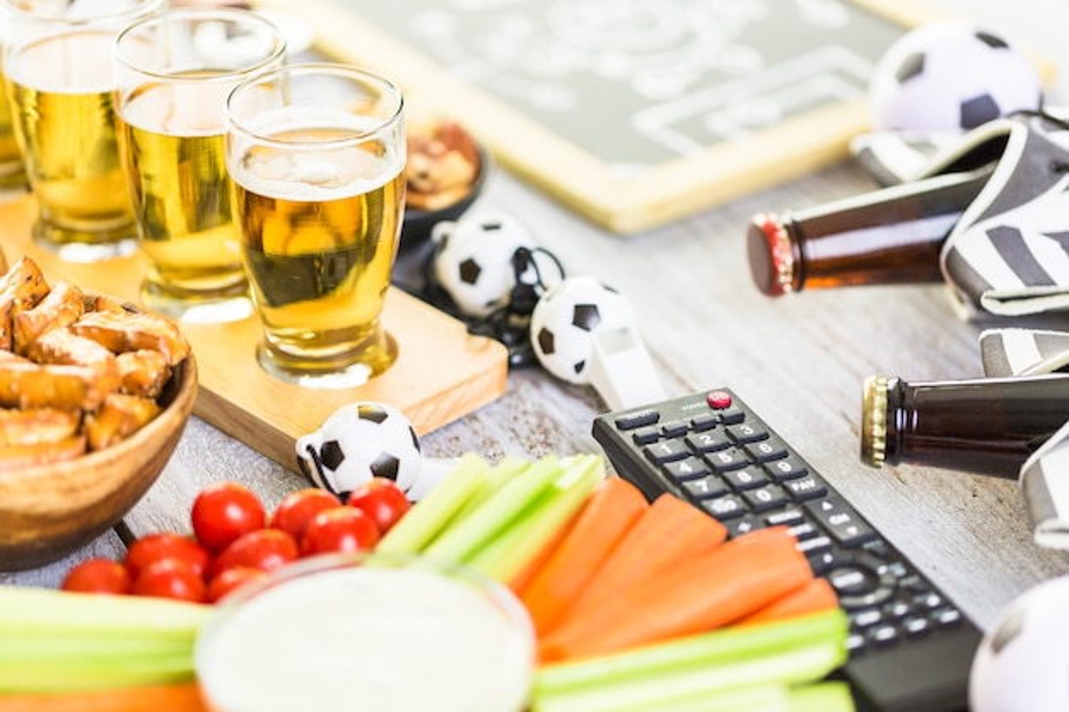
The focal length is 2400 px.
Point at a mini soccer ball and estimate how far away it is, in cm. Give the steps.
Position in the image: (950, 81)
Edges: (870, 87), (1037, 72)
Size in the image = √((1037 − 870)² + (87 − 72)²) = 168 px
Real size ≈ 6.7 cm
Depth = focal length × real size ÷ size in the image = 2400 × 6.7 ÷ 168 = 95.7 cm
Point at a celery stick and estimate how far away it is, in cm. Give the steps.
Position in the image: (697, 651)
Edges: (537, 682), (847, 624)
Size in the image = √((847 − 537)² + (682 − 624)²) = 315 px
Real size ≈ 8.7 cm
Depth = focal length × real size ÷ size in the image = 2400 × 8.7 ÷ 315 = 66.3 cm
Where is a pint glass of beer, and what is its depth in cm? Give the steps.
Position in the image: (318, 215)
Edges: (311, 65), (328, 386)
Size in the image = √((328 − 311)² + (386 − 65)²) = 321 px
Real size ≈ 11.0 cm
Depth = focal length × real size ÷ size in the image = 2400 × 11.0 ÷ 321 = 82.2 cm
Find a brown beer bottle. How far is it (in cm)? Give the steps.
Position in the image: (861, 236)
Edges: (750, 267), (986, 181)
Size in the image = √((986 − 750)² + (267 − 181)²) = 251 px
Real size ≈ 9.2 cm
Depth = focal length × real size ÷ size in the image = 2400 × 9.2 ÷ 251 = 88.0 cm
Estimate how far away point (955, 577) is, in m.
0.768
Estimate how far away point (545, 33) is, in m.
1.135
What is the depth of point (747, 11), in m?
1.155
